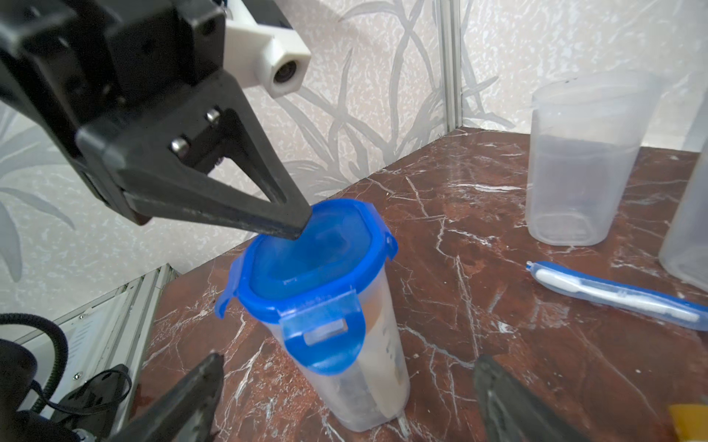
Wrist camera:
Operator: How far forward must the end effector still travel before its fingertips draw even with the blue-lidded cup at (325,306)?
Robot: about 1.4 cm
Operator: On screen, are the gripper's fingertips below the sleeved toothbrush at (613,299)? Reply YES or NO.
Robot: YES
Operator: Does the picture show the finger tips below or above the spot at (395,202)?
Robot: below
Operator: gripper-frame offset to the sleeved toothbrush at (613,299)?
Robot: right by 21.2 cm / down by 5.1 cm / forward by 9.1 cm
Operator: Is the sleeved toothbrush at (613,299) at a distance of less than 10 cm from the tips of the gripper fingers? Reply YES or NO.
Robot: NO
